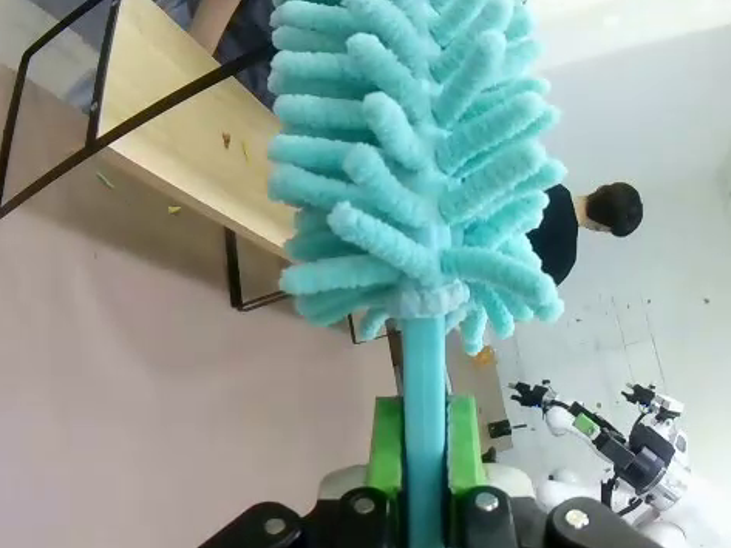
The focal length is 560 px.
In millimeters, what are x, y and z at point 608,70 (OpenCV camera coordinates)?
(1267, -1093, 2646)

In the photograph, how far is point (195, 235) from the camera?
86.8 cm

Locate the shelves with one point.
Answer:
(176, 116)

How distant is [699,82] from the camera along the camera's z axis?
107.00 inches

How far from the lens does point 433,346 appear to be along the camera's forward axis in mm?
129

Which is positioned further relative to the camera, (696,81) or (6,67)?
(696,81)

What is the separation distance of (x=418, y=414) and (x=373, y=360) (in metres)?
1.428

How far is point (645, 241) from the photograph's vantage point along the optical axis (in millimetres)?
3570

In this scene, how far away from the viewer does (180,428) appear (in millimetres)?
662

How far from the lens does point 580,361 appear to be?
3440 millimetres

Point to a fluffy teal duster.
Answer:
(408,124)

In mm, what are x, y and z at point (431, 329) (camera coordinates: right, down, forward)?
(15, 13, 128)

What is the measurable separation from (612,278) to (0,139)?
3702 mm

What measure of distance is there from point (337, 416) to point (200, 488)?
530mm

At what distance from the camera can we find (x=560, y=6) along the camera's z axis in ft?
7.586

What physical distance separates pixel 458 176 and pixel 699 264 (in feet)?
12.928

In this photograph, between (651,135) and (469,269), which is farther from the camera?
(651,135)

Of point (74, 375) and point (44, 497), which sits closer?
point (44, 497)

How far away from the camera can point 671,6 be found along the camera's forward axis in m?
2.279
